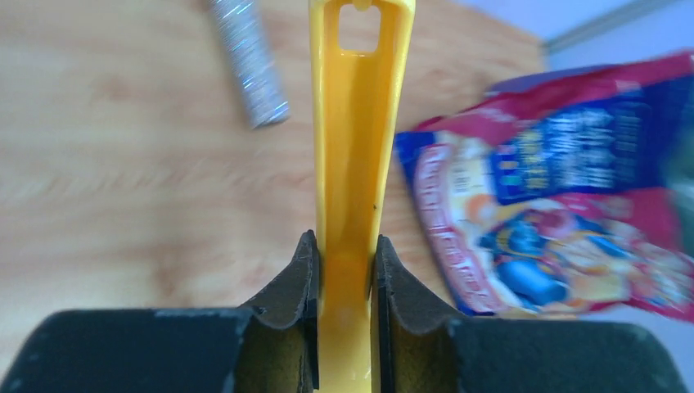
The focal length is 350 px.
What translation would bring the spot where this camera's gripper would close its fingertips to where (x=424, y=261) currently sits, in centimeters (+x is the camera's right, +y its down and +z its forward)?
(10.5, 7.3, 37.0)

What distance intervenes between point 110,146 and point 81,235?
0.268 feet

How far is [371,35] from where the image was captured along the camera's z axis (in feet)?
1.67

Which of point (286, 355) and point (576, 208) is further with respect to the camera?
point (576, 208)

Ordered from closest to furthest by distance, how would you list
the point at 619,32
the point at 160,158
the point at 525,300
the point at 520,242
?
the point at 160,158 → the point at 520,242 → the point at 525,300 → the point at 619,32

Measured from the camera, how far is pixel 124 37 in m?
0.33

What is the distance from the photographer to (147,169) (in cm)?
33.3

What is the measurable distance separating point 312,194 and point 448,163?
6.66 inches

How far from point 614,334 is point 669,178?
342mm

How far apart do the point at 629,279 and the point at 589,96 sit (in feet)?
0.63

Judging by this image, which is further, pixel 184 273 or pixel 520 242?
pixel 520 242

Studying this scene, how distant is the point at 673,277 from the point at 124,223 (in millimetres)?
524

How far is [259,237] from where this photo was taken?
38.6 centimetres

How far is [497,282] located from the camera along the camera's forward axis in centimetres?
43.3

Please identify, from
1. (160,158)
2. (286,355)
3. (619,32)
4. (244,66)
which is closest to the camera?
(286,355)

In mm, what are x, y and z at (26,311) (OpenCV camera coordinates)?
(-257, 88, 275)

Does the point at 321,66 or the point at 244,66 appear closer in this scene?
the point at 321,66

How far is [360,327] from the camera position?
13.1 cm

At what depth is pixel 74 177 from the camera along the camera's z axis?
30.1 centimetres

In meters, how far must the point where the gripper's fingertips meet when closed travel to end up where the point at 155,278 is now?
0.26

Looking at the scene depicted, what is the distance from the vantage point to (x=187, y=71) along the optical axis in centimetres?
36.2

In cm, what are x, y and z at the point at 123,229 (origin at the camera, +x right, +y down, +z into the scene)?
(-20.8, 2.7, 31.6)

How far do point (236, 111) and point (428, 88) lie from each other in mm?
319

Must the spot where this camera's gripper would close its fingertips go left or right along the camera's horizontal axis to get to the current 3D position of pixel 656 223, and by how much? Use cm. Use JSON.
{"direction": "right", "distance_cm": 25.8}

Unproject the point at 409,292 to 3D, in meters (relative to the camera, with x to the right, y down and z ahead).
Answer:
(0.014, 0.023, 0.087)

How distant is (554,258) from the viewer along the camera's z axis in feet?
1.25

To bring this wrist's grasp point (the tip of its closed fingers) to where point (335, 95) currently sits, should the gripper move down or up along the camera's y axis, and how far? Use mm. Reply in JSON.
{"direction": "up", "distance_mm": 45}
